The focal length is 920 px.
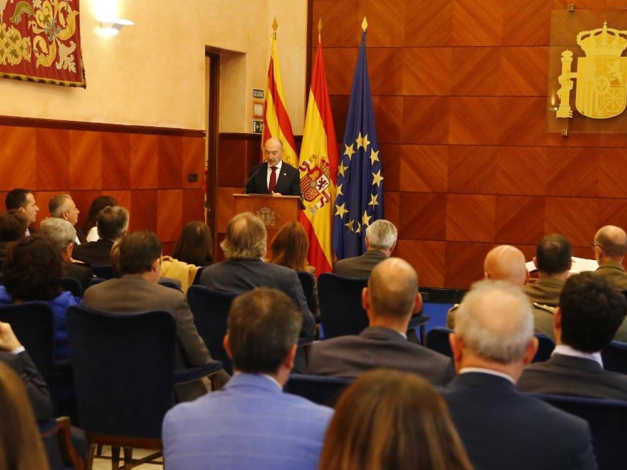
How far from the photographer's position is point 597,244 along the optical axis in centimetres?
556

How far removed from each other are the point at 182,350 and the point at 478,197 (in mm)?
6947

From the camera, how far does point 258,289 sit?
2.58 m

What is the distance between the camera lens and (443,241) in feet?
35.5

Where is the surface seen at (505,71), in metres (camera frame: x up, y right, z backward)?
(1.88, 2.21, -10.49)

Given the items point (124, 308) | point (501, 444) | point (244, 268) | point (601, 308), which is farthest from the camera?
point (244, 268)

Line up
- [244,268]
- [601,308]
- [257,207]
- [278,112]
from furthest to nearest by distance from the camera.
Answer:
[278,112] → [257,207] → [244,268] → [601,308]

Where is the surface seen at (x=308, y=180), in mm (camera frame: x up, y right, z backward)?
(638, -55, -10825)

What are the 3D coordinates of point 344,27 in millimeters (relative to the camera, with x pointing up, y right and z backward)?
(2503, 370, -11072)

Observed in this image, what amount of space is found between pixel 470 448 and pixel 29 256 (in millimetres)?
2616

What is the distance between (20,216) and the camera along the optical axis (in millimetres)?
5928

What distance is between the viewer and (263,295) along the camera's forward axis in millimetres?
2494

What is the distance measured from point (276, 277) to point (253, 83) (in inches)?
255

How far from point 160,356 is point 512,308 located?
6.28ft

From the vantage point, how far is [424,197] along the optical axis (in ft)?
35.7

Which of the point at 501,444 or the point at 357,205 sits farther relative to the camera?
the point at 357,205

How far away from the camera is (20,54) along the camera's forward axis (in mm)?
7759

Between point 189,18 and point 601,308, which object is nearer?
point 601,308

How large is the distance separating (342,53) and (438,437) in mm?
9963

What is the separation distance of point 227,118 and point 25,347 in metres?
7.43

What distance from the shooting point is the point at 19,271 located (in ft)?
13.7

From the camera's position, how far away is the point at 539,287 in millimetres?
4637

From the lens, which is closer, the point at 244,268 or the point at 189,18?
the point at 244,268
